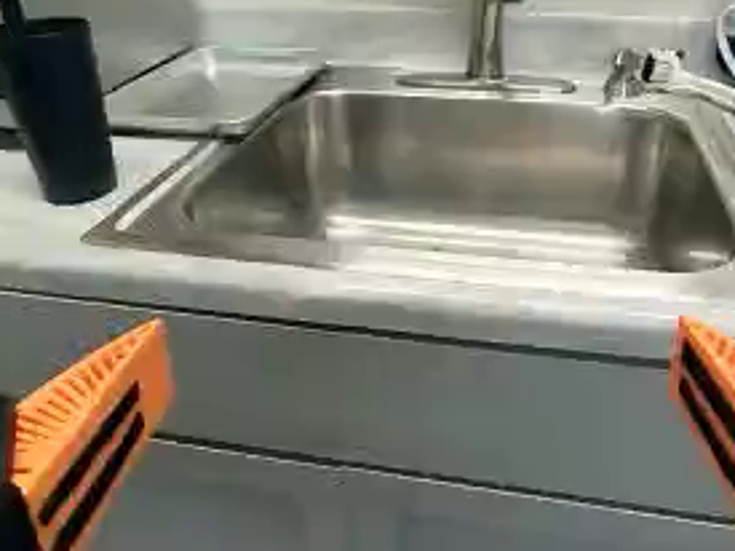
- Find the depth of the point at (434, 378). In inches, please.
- Approximately 20.7 inches.
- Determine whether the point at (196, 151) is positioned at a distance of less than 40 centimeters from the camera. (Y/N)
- N.
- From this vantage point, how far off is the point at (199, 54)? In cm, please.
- The camera is 100.8 centimeters from the point at (199, 54).
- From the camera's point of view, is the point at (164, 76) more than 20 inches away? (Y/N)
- Y.
